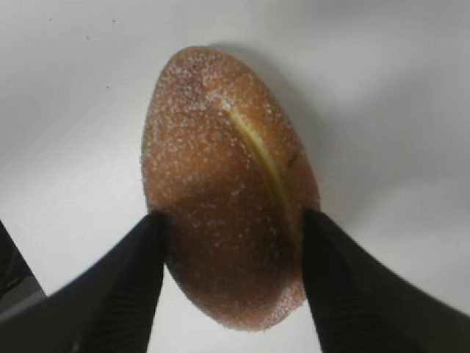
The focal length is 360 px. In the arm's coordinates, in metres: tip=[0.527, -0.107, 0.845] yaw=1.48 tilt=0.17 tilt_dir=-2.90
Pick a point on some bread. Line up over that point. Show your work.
Bread: pixel (228, 184)
Spot straight below the gripper: (233, 238)
Offset right in the picture ≈ -0.001 m
Offset up in the picture ≈ 0.021 m
Picture right, in the arm's axes = (cos(yaw), sin(yaw)) = (cos(1.48), sin(1.48)) = (0.091, 0.996)
Picture up, in the arm's axes = (-sin(yaw), cos(yaw)) = (-0.996, 0.091)
Move = offset right * picture right + offset up * picture up = -0.001 * (0.091, 0.996) + 0.021 * (-0.996, 0.091) = (-0.021, 0.001) m
Goal = tip + move = (0.527, -0.107) + (-0.021, 0.001) = (0.506, -0.106) m
Distance to move = sqrt((-0.021)^2 + 0.001^2) = 0.021 m
Lined up to begin with (within 0.02 m)? 0.021 >= 0.02, so no
